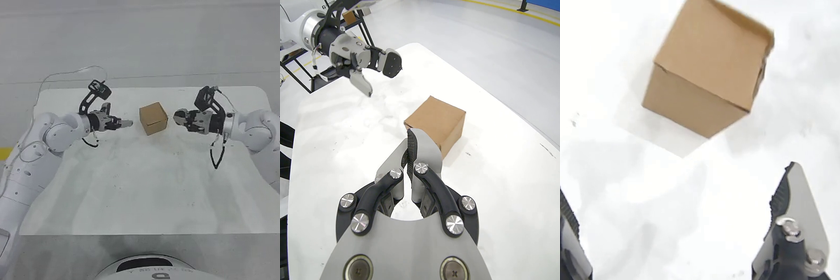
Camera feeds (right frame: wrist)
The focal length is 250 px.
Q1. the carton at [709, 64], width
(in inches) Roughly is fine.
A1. 3 in.

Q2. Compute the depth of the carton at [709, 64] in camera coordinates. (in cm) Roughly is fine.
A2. 19 cm.

